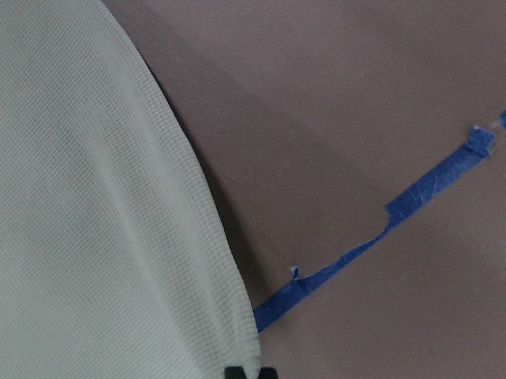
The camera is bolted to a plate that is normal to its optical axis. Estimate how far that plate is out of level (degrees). 9
